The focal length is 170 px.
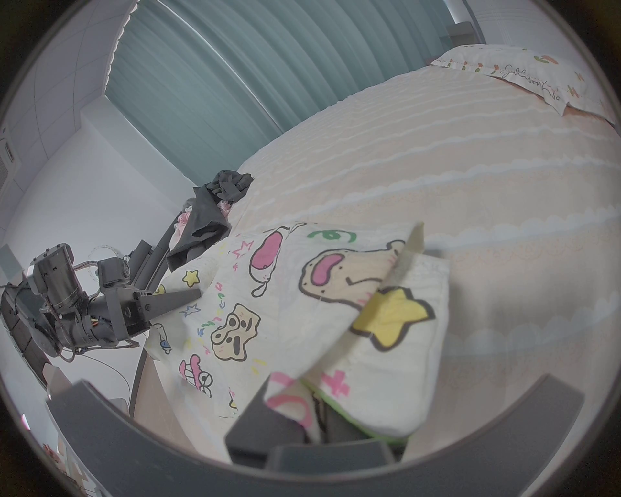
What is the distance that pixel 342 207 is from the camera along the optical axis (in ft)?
0.660

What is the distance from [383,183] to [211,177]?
244.2 centimetres

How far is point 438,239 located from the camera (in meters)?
0.113

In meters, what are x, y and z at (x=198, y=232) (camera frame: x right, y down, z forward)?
(-0.309, -0.047, 0.408)

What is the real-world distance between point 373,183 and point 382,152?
8.0 cm

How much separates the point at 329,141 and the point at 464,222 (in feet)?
1.276

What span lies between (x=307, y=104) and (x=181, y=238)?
4.539ft

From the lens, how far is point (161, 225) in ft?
5.908

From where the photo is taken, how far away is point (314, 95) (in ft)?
3.412

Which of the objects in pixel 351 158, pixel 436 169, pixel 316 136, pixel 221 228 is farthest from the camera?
pixel 316 136

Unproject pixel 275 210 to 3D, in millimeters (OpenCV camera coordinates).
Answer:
(-66, -74, 308)

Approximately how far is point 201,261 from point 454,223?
307 millimetres

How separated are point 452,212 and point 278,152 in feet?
2.401

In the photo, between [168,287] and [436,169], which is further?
[168,287]

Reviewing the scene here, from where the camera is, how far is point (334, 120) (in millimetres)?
518

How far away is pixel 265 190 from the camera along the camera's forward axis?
16.76 inches

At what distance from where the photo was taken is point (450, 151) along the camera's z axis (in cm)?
14.9

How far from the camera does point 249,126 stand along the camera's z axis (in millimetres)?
1339

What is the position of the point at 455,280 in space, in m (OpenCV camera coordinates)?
(0.099, 0.021, 0.091)

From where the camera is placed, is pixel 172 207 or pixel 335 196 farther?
pixel 172 207

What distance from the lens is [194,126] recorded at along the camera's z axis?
134.7cm

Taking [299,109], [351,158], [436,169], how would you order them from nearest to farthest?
[436,169] → [351,158] → [299,109]

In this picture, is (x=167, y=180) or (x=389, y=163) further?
(x=167, y=180)
